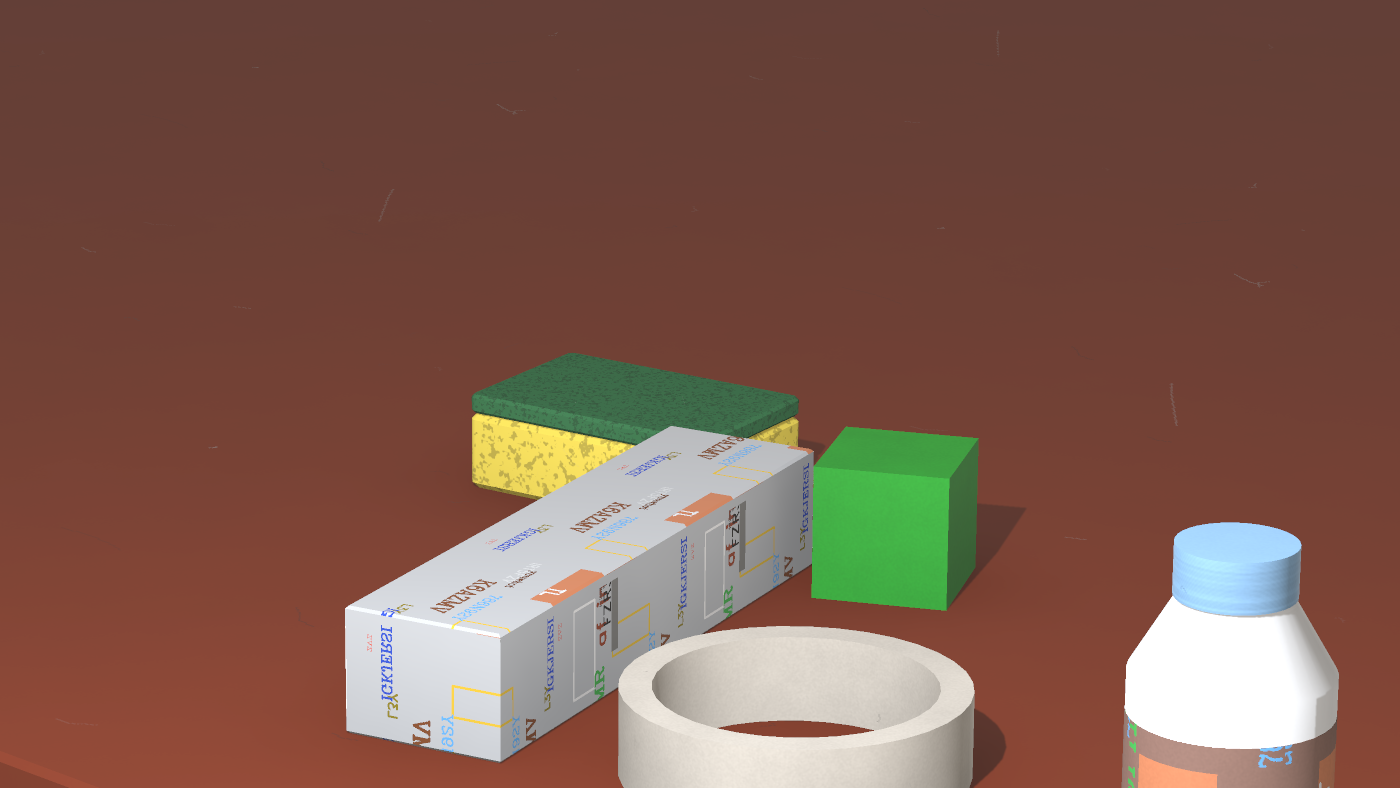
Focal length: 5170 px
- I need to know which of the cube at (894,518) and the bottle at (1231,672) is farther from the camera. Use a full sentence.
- Of the two, the cube at (894,518) and the bottle at (1231,672), the farther is the cube.
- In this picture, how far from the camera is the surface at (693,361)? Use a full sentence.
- The surface at (693,361) has a depth from the camera of 1.72 metres.
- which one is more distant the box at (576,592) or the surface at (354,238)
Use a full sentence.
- Of the box at (576,592) and the surface at (354,238), the camera is farther from the surface at (354,238).
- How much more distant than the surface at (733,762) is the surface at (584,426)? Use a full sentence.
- The depth offset of the surface at (584,426) relative to the surface at (733,762) is 0.24 metres.
